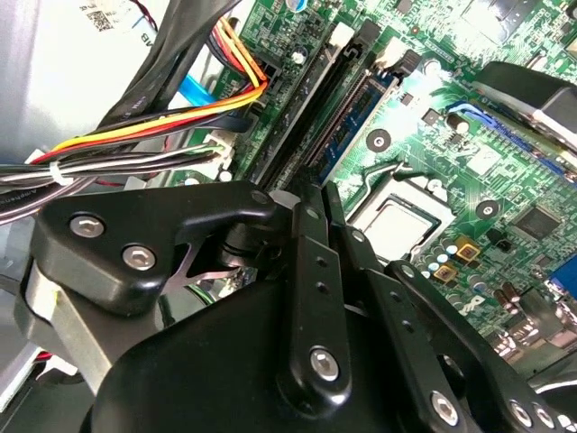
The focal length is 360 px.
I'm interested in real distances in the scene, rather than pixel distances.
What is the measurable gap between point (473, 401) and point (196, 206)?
0.286 ft

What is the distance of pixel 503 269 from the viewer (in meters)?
0.215

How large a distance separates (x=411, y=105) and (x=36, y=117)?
19.7 cm

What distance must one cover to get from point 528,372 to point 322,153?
171mm

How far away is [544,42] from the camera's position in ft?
0.490

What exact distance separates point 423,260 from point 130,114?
0.556ft

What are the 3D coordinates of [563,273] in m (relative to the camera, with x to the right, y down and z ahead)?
(0.165, 0.036, 0.210)

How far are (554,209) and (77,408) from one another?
30.7cm

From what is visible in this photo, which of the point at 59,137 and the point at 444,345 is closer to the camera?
the point at 444,345

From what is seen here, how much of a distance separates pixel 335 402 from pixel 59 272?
0.059 meters

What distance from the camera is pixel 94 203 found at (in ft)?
0.268

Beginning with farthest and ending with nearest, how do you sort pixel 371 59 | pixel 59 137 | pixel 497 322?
pixel 497 322, pixel 59 137, pixel 371 59

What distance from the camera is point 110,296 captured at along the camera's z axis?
0.070 m

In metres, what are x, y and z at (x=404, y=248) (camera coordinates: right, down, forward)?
(0.066, 0.020, 0.202)

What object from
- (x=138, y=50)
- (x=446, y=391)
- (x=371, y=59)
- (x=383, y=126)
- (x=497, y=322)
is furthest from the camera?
(x=497, y=322)

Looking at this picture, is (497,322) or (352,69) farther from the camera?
(497,322)

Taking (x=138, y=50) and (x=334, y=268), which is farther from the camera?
(x=138, y=50)

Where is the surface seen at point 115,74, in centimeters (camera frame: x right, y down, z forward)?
(-8.7, -7.1, 17.9)

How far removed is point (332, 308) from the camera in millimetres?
81

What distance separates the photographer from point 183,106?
13.3 centimetres

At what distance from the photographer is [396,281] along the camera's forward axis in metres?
0.106

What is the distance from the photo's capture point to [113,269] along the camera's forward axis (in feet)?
0.228

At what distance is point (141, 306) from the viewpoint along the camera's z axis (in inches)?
2.89
